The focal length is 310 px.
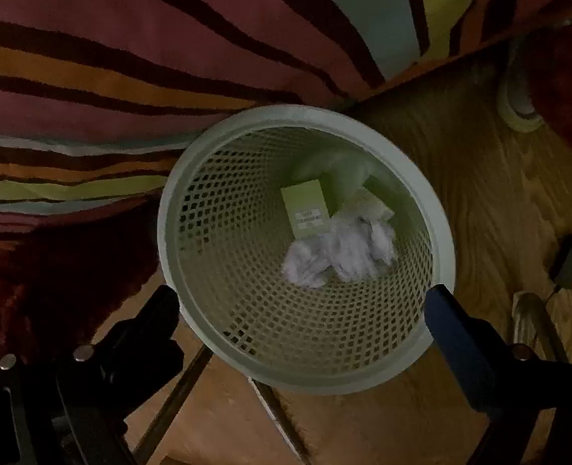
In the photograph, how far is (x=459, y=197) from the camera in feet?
1.190

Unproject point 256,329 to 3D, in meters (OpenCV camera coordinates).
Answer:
(-0.032, 0.102, 0.314)

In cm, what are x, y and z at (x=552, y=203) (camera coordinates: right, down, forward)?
(37.4, -3.0, 31.3)

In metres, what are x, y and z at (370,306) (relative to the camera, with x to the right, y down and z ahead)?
(0.087, 0.079, 0.309)

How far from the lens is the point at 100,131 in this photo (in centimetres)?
13.7

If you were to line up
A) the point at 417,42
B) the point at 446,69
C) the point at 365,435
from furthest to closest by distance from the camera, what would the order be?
the point at 365,435
the point at 446,69
the point at 417,42

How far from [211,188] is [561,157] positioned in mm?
453

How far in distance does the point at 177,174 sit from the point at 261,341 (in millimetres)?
181

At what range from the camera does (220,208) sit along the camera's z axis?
0.323m

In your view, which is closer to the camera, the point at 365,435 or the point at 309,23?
the point at 309,23

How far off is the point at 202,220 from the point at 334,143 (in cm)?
18.3

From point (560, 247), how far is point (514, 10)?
0.373 metres

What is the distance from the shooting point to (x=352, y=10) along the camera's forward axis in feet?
0.346

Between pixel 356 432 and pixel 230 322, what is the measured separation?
465mm

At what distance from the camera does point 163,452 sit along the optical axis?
0.884 meters

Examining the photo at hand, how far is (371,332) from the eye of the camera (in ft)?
0.884

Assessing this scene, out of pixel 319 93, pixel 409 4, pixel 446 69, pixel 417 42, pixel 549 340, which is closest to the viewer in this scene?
pixel 409 4

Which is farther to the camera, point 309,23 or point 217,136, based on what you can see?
point 217,136

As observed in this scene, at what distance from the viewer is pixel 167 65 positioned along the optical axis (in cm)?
10.8

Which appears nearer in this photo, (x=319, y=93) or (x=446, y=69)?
(x=319, y=93)

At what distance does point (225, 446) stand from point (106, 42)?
925mm

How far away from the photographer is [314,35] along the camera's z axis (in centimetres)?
12.1

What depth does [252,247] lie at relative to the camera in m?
0.380
